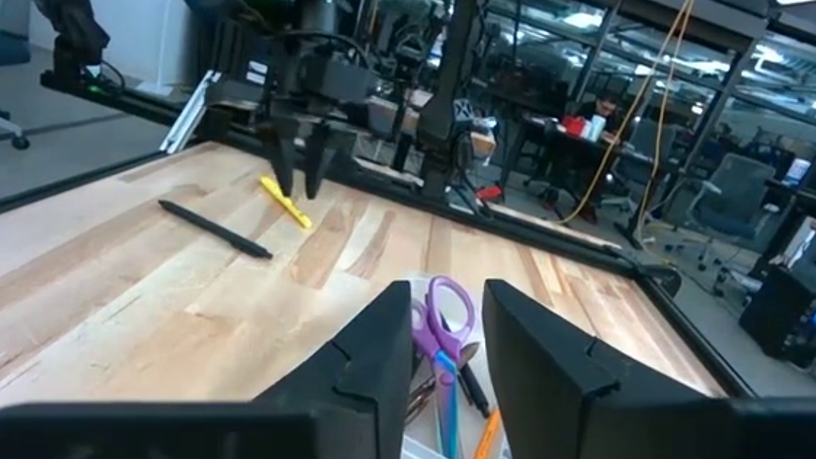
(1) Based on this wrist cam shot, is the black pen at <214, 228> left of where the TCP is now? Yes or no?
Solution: Yes.
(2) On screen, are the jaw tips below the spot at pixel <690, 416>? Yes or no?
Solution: No.
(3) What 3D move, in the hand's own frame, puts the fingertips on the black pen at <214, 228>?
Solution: 21.5 centimeters left, 11.7 centimeters down and 35.6 centimeters forward.
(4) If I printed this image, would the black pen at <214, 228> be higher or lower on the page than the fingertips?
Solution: Higher.
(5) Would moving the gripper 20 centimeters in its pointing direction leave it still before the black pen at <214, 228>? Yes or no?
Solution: Yes.
